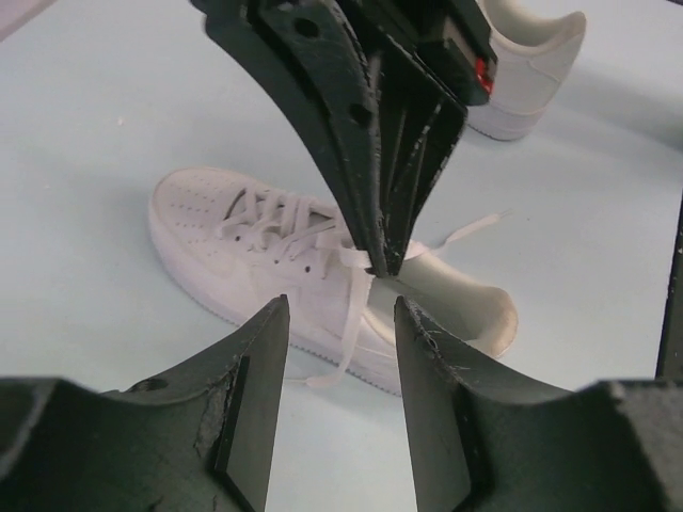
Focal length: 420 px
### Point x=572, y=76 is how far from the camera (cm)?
~48.0 centimeters

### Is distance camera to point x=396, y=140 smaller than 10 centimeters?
no

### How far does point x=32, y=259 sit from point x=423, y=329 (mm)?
~353 millimeters

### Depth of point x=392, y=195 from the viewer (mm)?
~170 millimeters

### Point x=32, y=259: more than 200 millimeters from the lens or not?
yes

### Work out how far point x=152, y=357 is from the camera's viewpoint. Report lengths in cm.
~31.0 centimeters

